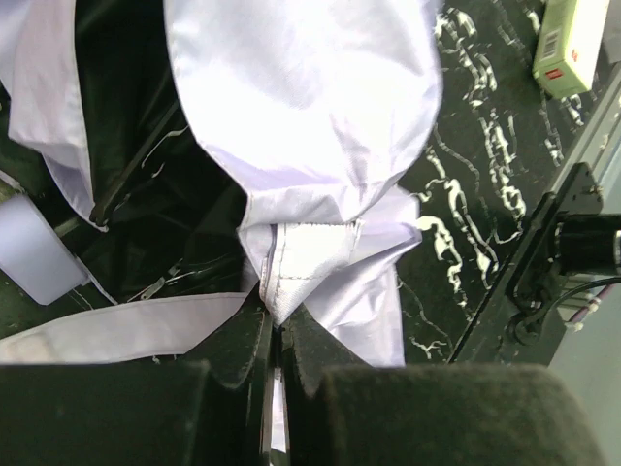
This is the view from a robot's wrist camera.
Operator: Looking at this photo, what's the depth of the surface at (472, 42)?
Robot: Estimated at 38.4 centimeters.
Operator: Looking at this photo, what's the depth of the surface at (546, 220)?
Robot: Estimated at 44.9 centimeters.
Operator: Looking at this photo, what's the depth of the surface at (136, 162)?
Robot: Estimated at 13.0 centimeters.
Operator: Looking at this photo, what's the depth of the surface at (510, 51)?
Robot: Estimated at 41.8 centimeters.
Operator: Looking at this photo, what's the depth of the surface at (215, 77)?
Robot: Estimated at 9.6 centimeters.
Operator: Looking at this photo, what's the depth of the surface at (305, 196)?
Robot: Estimated at 9.8 centimeters.
